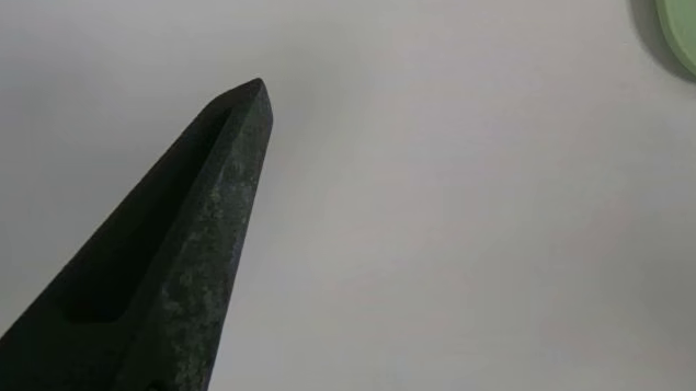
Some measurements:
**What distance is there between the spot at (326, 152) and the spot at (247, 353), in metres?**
0.077 metres

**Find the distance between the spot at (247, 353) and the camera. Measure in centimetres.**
26.9 centimetres

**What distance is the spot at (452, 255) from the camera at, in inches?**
10.5 inches

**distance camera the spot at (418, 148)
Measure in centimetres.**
26.6 centimetres

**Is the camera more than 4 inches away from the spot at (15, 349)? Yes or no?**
no

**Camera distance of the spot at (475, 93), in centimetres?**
26.5 centimetres

